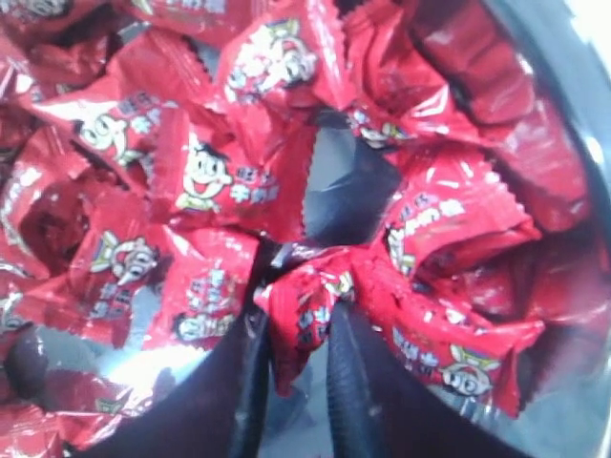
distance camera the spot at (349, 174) 0.12 m.
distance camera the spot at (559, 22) 0.07 m.
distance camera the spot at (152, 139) 0.11 m.
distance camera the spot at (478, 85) 0.09 m.
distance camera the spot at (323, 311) 0.11 m.
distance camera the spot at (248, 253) 0.11 m.
